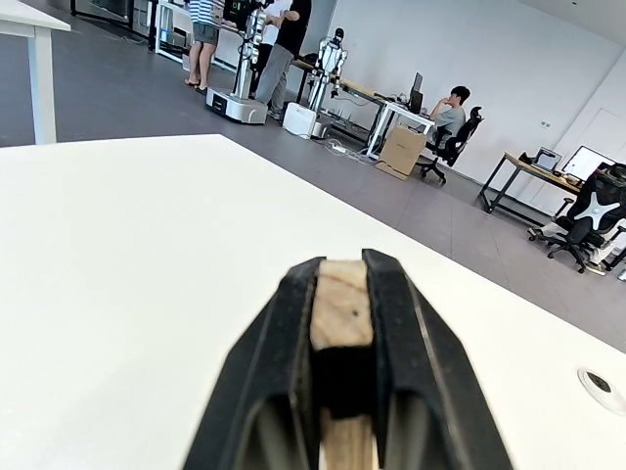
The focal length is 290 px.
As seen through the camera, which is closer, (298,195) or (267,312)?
(267,312)

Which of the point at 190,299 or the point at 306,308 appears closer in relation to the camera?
the point at 306,308

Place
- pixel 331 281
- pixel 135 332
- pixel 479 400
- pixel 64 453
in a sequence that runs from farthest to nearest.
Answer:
pixel 135 332 → pixel 64 453 → pixel 331 281 → pixel 479 400

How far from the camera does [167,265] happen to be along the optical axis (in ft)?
0.890

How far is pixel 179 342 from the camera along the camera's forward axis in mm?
214

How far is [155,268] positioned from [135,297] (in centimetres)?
3.7

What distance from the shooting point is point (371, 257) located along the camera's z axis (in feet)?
0.263

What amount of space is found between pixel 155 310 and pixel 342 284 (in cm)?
21.1

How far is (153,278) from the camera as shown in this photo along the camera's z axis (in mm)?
253

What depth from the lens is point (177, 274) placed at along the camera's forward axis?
26.7 cm

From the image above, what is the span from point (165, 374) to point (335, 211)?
0.377 meters

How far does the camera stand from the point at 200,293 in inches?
10.22

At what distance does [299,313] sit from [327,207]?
46.7cm

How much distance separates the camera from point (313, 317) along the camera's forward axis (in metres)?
0.066

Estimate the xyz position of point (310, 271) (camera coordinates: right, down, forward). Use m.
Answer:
(-0.005, 0.006, 0.077)

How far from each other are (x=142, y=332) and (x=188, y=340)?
0.100 ft

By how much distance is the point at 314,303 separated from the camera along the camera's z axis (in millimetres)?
69

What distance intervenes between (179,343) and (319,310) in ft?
0.621

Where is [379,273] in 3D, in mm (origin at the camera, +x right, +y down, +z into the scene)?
(12, 6, 72)

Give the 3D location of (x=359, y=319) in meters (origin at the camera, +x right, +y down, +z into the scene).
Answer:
(0.006, 0.015, 0.065)

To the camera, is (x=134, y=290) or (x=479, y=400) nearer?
(x=479, y=400)

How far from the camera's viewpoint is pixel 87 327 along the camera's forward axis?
196 millimetres

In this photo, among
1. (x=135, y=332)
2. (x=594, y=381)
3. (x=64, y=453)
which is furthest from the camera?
(x=594, y=381)
